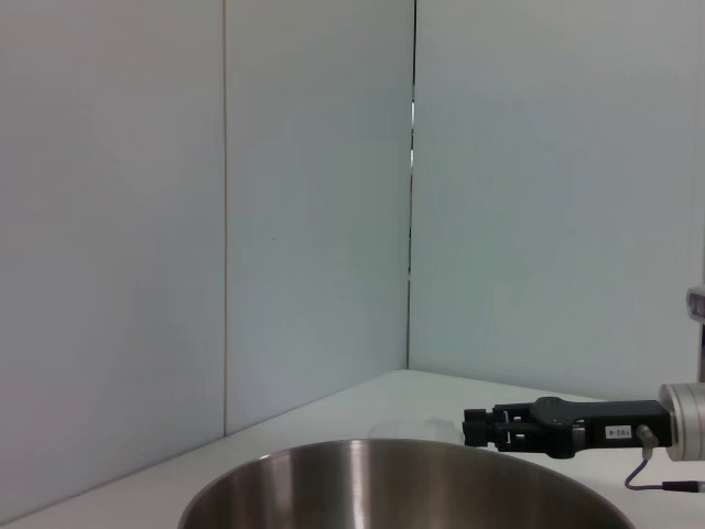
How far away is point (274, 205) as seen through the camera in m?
0.76

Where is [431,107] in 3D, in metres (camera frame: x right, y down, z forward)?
(0.129, -0.240, 1.009)

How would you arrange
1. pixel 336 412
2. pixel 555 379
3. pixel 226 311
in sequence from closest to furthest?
pixel 226 311 < pixel 336 412 < pixel 555 379

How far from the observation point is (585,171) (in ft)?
2.92

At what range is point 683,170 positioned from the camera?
82.7cm

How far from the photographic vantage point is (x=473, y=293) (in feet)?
3.25

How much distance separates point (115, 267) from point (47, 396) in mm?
117

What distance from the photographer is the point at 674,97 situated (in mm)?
827

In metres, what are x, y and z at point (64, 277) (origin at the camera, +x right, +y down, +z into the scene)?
(-0.223, 0.008, 0.538)

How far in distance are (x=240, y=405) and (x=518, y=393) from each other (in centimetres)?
39.4

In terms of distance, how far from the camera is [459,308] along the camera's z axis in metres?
1.00

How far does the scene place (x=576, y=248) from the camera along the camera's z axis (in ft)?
2.96

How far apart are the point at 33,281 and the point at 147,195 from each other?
0.13 metres

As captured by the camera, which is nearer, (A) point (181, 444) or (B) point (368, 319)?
(A) point (181, 444)

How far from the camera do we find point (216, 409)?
0.70 m

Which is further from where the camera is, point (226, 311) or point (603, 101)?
point (603, 101)

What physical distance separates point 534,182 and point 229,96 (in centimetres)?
45.2

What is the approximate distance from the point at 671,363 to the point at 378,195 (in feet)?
1.43

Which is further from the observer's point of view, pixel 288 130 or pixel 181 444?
pixel 288 130

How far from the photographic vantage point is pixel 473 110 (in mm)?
972

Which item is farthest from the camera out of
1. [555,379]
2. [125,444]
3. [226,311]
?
[555,379]

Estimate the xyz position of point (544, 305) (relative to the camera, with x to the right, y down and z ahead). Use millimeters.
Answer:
(276, 53, 933)

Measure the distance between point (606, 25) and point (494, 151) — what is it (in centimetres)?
21.0
